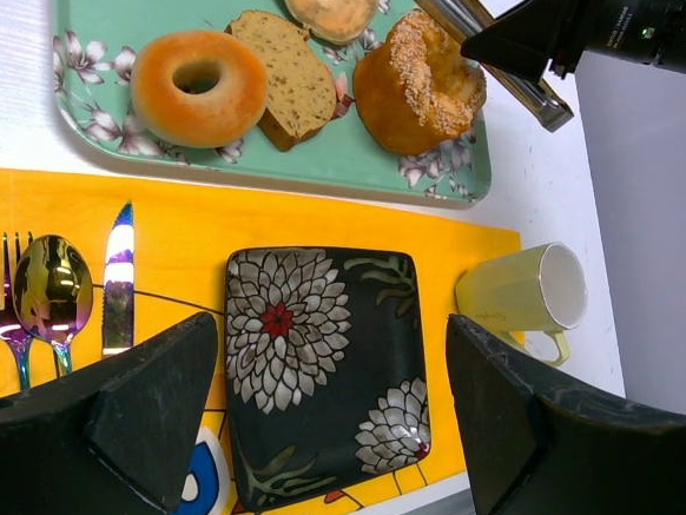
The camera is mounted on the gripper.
Operator: dist the yellow placemat at (177, 220) to the black flowered square plate at (284, 327)?
Robot: approx. 11.6 cm
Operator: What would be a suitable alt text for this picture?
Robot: Robot grippers over a table with breads on a green floral tray, a dark flowered plate, shiny cutlery and a pale yellow mug.
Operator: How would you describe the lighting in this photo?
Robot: Bright and fairly even
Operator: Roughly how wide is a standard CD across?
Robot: About 12 centimetres
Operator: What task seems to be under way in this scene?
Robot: A robot seems to be serving baked goods or setting a table.
Operator: Say the depth of the yellow placemat at (177, 220).
Robot: approx. 34.2 cm
